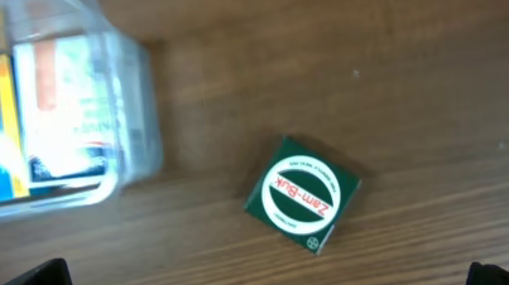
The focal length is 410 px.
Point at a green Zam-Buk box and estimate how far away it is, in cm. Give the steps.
Location: (303, 191)
Edges: (264, 173), (339, 217)
Apparent size = sqrt((339 - 264)^2 + (217 - 173)^2) = 87 px
True size ≈ 6.2 cm
Depth = focal length * true size / apparent size = 410 * 6.2 / 87 = 29.2 cm
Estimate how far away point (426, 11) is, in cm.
30.9
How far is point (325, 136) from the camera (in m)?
0.316
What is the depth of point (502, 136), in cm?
30.1
